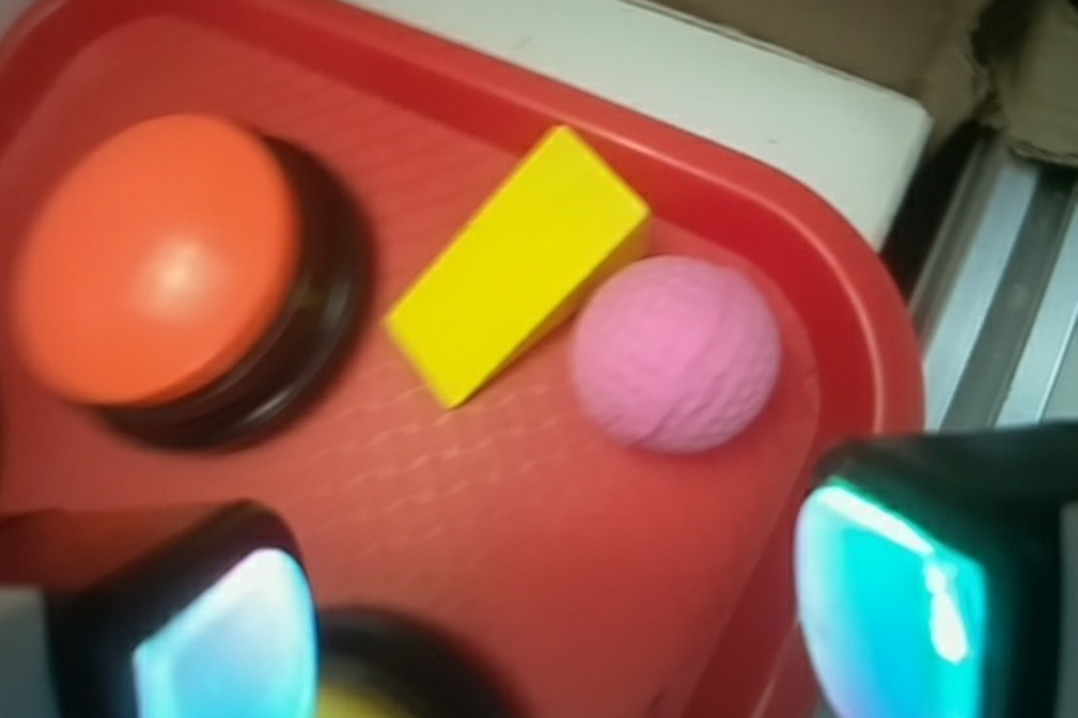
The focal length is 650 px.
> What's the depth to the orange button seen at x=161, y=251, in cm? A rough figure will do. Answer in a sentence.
From the viewpoint of this photo, the orange button seen at x=161, y=251 is 14 centimetres away.
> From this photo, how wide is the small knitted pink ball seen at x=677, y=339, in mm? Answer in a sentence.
The small knitted pink ball seen at x=677, y=339 measures 38 millimetres across.
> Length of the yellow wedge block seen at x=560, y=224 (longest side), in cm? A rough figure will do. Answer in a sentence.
The longest measurement of the yellow wedge block seen at x=560, y=224 is around 6 centimetres.
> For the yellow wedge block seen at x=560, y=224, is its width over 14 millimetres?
yes
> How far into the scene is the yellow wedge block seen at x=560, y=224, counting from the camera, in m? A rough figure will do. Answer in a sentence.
Along the camera's viewing axis, the yellow wedge block seen at x=560, y=224 is 0.14 metres out.
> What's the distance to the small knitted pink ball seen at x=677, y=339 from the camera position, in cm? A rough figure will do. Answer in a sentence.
The z-distance from the camera to the small knitted pink ball seen at x=677, y=339 is 12 centimetres.
